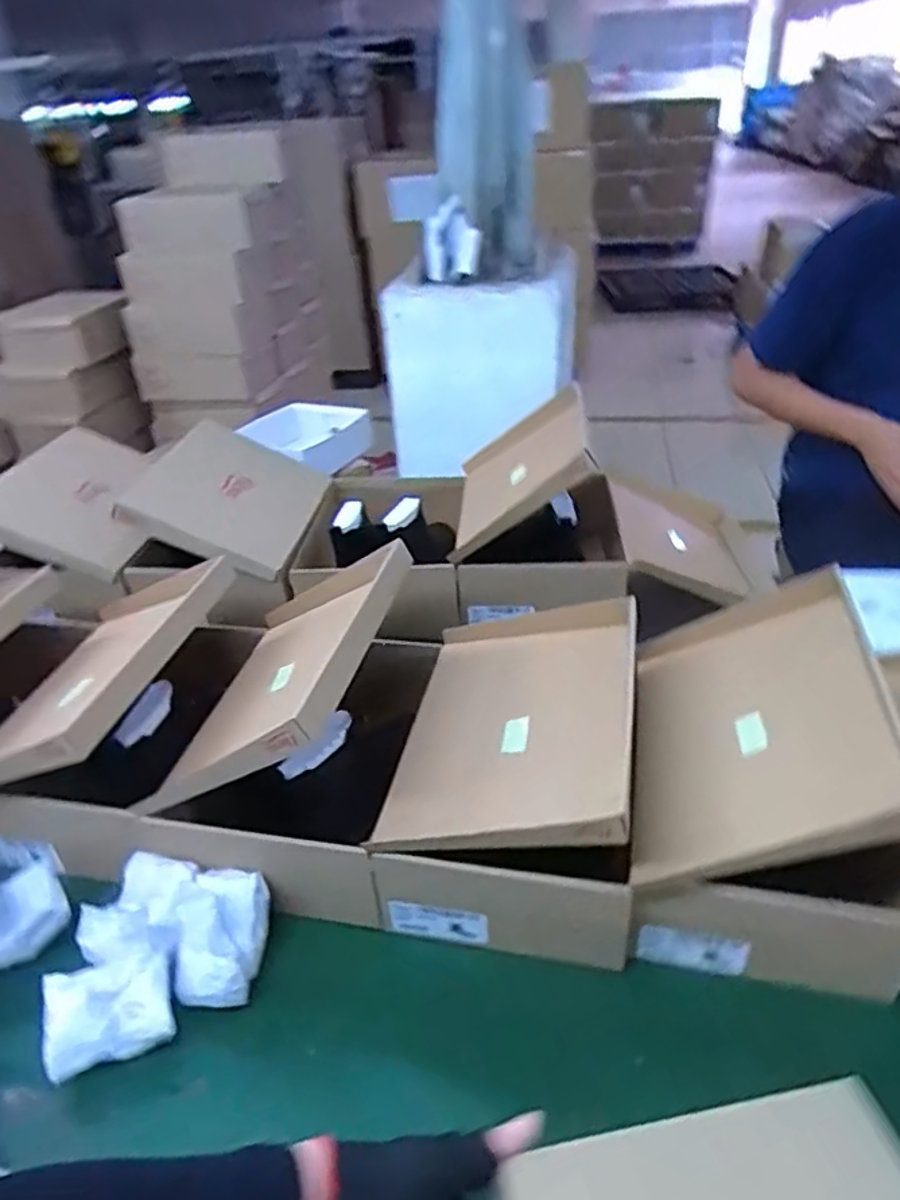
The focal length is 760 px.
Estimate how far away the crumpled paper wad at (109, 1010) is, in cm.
69.7
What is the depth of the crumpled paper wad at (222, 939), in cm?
75.8
